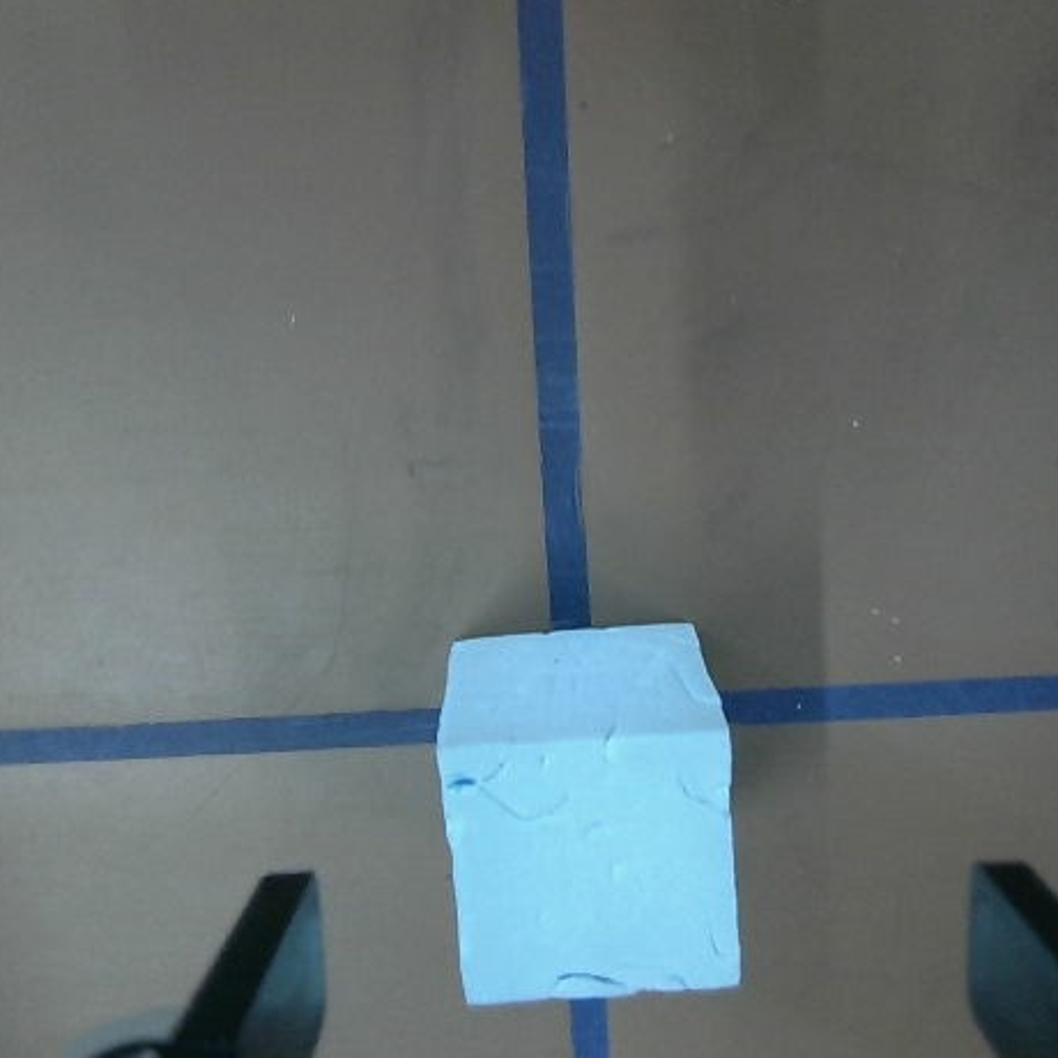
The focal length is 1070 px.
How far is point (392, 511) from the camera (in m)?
0.261
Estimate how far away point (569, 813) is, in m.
0.217
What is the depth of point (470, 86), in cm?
23.6
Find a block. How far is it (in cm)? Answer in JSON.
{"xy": [583, 741], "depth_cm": 21.4}
